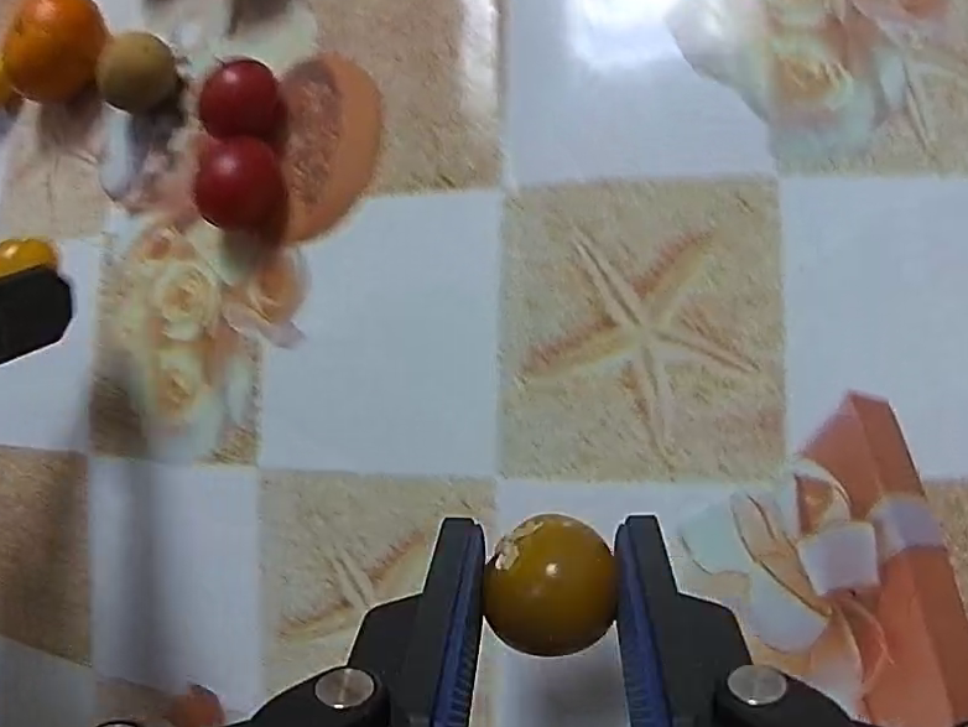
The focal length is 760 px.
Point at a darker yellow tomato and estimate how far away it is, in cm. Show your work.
Pixel: (550, 585)
Opposite edges: (546, 658), (553, 513)
Span in the image = √((553 − 546)² + (658 − 513)²) = 145 px
Real span ≈ 2.3 cm
Depth = focal length × real span ÷ span in the image = 760 × 2.3 ÷ 145 = 12.1 cm
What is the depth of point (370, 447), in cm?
17.6
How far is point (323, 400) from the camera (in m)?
0.180
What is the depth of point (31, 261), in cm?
15.5
